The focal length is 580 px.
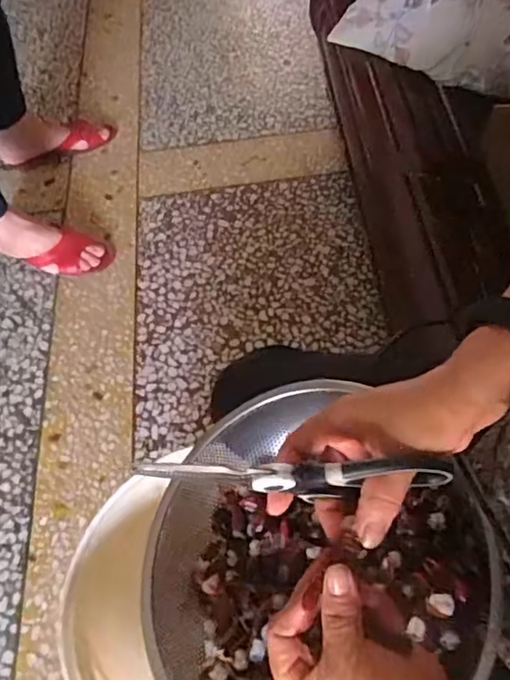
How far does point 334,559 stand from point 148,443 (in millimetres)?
696

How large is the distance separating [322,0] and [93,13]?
84.3cm

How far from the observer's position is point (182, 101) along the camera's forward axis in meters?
1.436

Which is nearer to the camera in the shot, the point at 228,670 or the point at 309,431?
the point at 309,431

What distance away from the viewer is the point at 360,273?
1.142 meters

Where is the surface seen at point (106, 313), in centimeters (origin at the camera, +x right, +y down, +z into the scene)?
(-28.0, -5.5, 114.2)

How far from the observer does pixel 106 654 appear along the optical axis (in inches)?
27.87

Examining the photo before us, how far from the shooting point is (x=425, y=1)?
38.38 inches

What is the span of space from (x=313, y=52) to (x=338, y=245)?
69.3cm

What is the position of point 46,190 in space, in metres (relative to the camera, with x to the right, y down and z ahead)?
(-0.469, -0.341, 1.327)

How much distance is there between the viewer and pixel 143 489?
0.692 m

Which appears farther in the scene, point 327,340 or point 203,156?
point 203,156

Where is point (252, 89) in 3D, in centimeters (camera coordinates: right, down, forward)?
(-0.9, -65.9, 145.8)

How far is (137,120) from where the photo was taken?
56.14 inches

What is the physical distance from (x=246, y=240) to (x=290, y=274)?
0.129 m

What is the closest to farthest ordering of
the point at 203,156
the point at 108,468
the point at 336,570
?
the point at 336,570 < the point at 108,468 < the point at 203,156

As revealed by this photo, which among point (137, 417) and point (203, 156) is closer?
point (137, 417)

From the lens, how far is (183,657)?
19.59 inches

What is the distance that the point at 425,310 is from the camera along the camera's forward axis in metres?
1.043

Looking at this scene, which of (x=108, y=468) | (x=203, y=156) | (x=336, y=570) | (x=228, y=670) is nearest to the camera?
(x=336, y=570)

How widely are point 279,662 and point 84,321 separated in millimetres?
886

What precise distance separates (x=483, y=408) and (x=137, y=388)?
2.600ft

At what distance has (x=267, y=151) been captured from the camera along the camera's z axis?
1.347m
